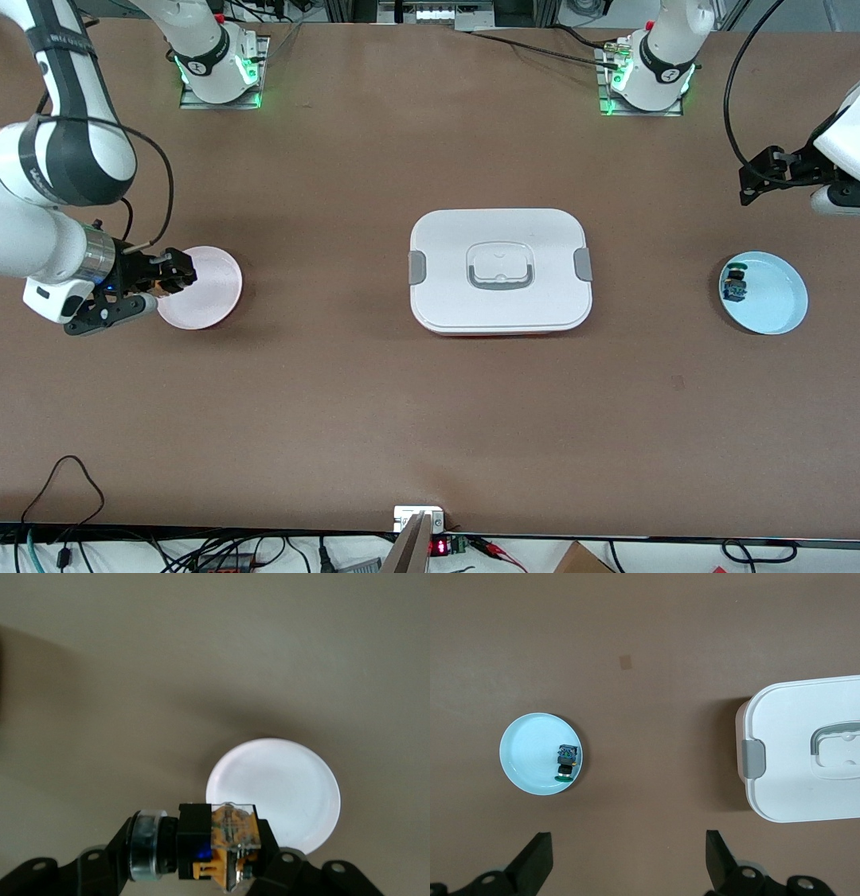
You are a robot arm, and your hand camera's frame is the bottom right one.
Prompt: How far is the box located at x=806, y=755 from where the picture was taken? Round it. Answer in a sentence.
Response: From the viewpoint of this photo, the box located at x=806, y=755 is 43 cm away.

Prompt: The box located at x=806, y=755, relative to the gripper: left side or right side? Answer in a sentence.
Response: Aligning the TCP with the box located at x=806, y=755 requires a shift to the right.

